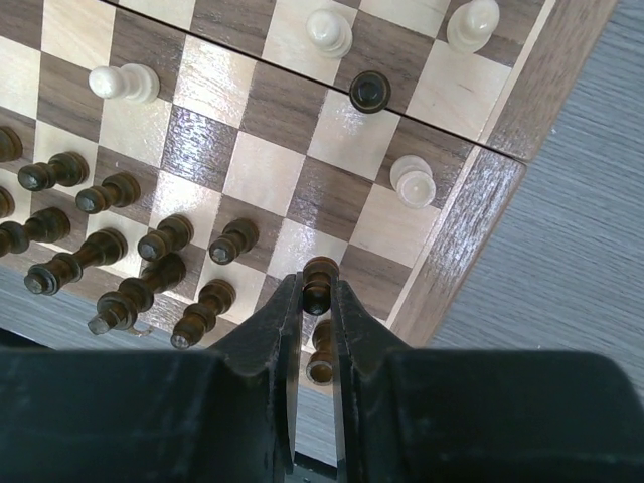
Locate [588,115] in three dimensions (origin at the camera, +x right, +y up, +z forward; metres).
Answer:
(0.114, 0.054, 0.168)

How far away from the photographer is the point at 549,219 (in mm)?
185

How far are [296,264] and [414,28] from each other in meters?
0.107

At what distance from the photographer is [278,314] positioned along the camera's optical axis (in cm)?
10.5

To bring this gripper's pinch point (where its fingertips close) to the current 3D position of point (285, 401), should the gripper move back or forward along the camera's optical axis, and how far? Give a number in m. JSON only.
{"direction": "back", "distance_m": 0.071}

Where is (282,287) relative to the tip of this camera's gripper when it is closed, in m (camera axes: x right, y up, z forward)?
(-0.011, 0.003, -0.017)

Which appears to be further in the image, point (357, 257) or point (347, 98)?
point (357, 257)

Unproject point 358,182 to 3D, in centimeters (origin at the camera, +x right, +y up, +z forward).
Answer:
(1.5, 2.5, 16.6)

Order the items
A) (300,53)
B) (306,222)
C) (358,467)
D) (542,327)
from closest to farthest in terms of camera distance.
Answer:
(358,467) → (300,53) → (306,222) → (542,327)

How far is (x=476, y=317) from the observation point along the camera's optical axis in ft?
0.675

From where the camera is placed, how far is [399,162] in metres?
0.155

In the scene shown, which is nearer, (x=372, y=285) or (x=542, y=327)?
(x=372, y=285)

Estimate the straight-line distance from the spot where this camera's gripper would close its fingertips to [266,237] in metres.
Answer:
0.044

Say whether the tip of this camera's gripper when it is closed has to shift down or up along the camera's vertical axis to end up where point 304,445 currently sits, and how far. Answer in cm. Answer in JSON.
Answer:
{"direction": "down", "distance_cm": 11.3}

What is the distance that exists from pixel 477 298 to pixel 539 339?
0.134 feet

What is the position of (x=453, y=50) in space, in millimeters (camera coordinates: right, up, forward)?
(48, 70, 145)

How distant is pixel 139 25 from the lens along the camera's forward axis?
157 mm

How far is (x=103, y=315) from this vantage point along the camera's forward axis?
14.4cm

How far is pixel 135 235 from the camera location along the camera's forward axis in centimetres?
19.0

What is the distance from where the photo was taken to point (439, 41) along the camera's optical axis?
0.474 ft

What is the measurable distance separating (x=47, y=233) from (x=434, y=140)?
179mm

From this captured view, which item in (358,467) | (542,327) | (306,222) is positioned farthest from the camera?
(542,327)

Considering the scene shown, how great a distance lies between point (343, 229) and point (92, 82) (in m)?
0.111

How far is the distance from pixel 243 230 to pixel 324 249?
37mm

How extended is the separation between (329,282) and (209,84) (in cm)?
9.4

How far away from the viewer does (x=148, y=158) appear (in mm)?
176

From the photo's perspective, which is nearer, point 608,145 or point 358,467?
point 358,467
